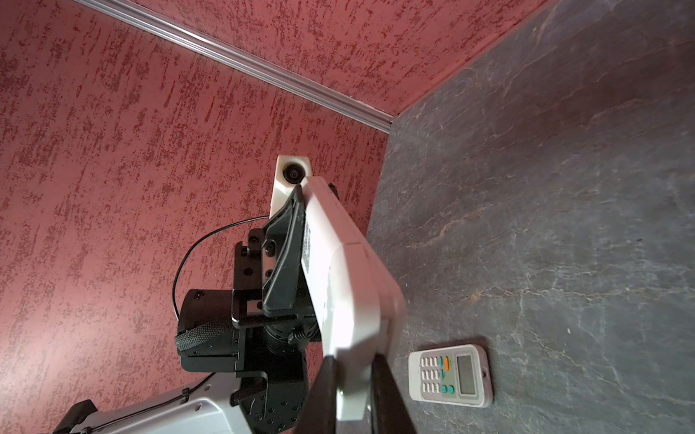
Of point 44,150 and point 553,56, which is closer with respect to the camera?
point 553,56

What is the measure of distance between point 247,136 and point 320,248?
0.641 m

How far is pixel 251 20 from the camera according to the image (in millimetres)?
555

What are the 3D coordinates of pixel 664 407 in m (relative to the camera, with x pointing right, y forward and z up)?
(0.202, 0.176, -0.113)

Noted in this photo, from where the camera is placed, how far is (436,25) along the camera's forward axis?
1.483ft

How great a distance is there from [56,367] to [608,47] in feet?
3.287

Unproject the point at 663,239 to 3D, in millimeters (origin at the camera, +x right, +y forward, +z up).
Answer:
(224, 195, -15)

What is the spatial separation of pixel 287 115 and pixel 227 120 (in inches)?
5.83

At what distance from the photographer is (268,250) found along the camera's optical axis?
0.212 meters

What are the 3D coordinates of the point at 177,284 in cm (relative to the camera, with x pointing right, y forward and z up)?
(-38.8, 64.2, -14.4)

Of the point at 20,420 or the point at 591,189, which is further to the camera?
the point at 20,420

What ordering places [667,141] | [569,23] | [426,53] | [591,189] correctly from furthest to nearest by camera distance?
1. [426,53]
2. [569,23]
3. [591,189]
4. [667,141]

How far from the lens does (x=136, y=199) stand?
24.47 inches

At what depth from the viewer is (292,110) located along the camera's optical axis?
28.77 inches

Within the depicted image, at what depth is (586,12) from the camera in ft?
0.956

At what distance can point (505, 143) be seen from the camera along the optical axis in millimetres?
353

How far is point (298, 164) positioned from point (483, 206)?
0.248 m

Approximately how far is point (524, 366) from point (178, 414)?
0.338 meters

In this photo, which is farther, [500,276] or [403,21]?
[403,21]

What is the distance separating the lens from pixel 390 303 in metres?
0.092

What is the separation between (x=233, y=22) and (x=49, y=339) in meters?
0.715

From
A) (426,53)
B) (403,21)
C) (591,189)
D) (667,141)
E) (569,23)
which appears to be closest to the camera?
(667,141)

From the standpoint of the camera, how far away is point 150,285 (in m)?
0.626
